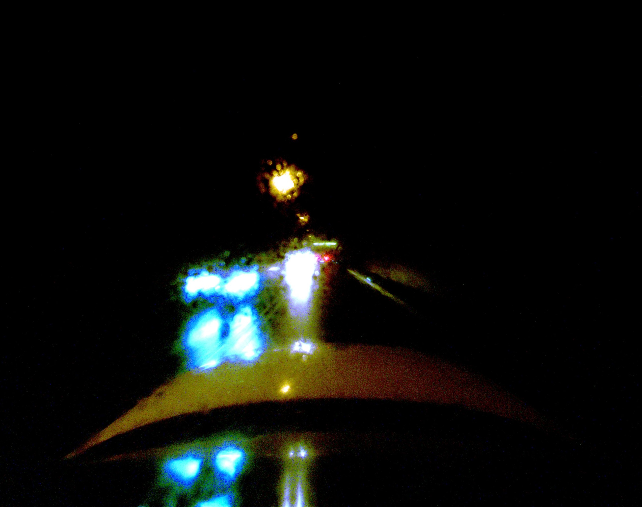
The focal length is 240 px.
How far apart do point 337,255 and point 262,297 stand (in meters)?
67.5

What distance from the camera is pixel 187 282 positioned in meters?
11.5

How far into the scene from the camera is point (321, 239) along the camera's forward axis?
7706cm

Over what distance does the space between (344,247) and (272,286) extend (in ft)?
221

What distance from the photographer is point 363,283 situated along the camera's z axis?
483 inches

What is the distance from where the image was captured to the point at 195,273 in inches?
486

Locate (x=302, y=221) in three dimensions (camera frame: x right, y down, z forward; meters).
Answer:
(-2.38, -3.06, 24.43)

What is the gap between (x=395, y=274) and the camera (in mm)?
12218

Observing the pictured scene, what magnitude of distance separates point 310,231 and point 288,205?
195 ft

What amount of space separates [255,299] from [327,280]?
67677mm

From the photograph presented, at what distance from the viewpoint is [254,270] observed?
10.0 metres

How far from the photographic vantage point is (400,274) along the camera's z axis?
11.2 m

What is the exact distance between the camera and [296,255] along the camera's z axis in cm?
3538

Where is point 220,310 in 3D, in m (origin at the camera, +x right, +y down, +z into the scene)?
(-4.07, 2.22, 9.32)

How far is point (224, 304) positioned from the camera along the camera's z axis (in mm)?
9508

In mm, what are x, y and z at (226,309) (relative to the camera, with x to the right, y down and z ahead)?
(-3910, 2241, 9493)
